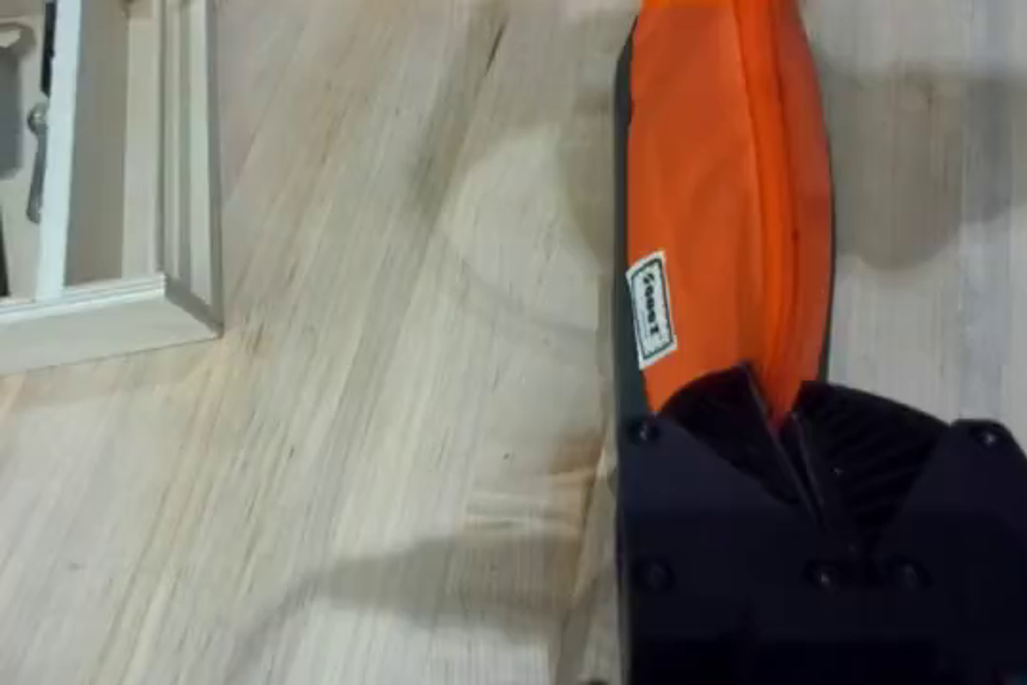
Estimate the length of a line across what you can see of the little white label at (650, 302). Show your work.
True size ≈ 3.4 cm
Edge pixels: (644, 259), (658, 359)
Size in pixels = √((658 - 644)² + (359 - 259)²) = 101 px
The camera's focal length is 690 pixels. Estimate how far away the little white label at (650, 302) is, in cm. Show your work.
Distance from the camera = focal length · true size / size in pixels = 690 · 3.4 / 101 = 23.2 cm
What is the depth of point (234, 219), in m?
0.30
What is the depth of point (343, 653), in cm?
24.6
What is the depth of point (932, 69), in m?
0.34
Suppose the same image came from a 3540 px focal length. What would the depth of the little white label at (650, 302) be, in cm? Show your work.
Distance from the camera = focal length · true size / size in pixels = 3540 · 3.4 / 101 = 119.2 cm
